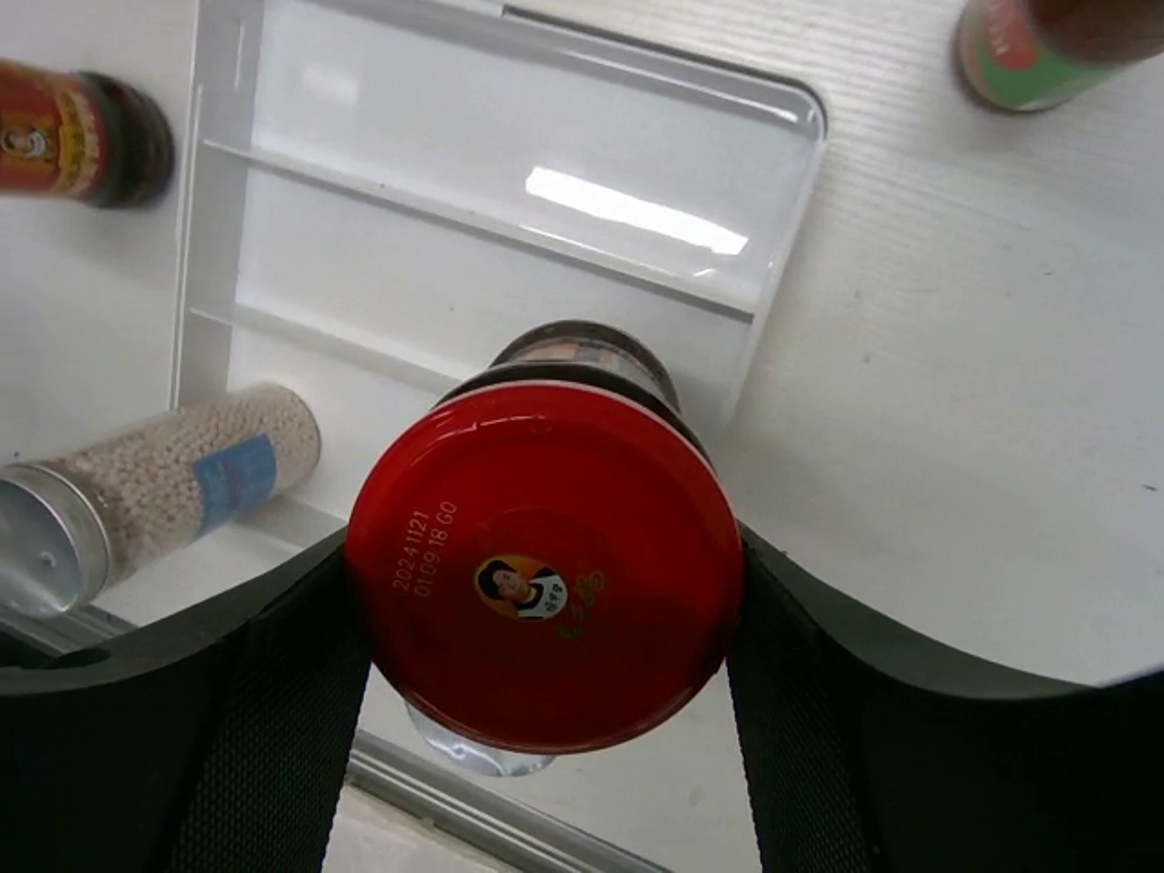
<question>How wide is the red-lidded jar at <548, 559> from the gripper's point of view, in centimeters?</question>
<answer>6.3 cm</answer>
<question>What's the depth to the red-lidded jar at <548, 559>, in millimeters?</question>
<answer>113 mm</answer>
